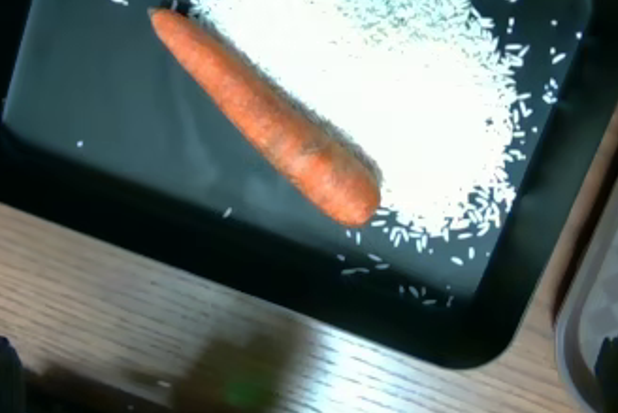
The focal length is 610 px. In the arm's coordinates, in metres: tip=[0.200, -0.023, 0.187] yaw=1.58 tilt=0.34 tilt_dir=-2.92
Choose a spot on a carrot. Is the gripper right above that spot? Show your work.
Carrot: pixel (332, 178)
Spot straight below the gripper: (333, 178)
Error right in the image ≈ 0.000 m
Error up in the image ≈ 0.000 m
Image right, in the arm's axes = (cos(yaw), sin(yaw)) = (cos(1.58), sin(1.58)) = (-0.009, 1.000)
Image up, in the arm's axes = (-sin(yaw), cos(yaw)) = (-1.000, -0.009)
Move = error right × image right + error up × image up = 0.000 × (-0.009, 1.000) + 0.000 × (-1.000, -0.009) = (0.000, 0.000) m
New position = tip + move = (0.200, -0.023) + (0.000, 0.000) = (0.200, -0.023) m
Distance to move = √(0.000² + 0.000²) = 0.000 m
Lined up (within 0.02 m)? 0.000 < 0.02, so yes
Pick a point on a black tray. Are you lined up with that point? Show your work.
Black tray: pixel (57, 119)
Spot straight below the gripper: (333, 178)
Error right in the image ≈ -0.137 m
Error up in the image ≈ 0.021 m
Image right, in the arm's axes = (cos(yaw), sin(yaw)) = (cos(1.58), sin(1.58)) = (-0.009, 1.000)
Image up, in the arm's axes = (-sin(yaw), cos(yaw)) = (-1.000, -0.009)
Move = error right × image right + error up × image up = -0.137 × (-0.009, 1.000) + 0.021 × (-1.000, -0.009) = (-0.020, -0.137) m
New position = tip + move = (0.200, -0.023) + (-0.020, -0.137) = (0.180, -0.160) m
Distance to move = √((-0.020)² + (-0.137)²) = 0.138 m
Lined up (within 0.02 m)? 0.138 ≥ 0.02, so no
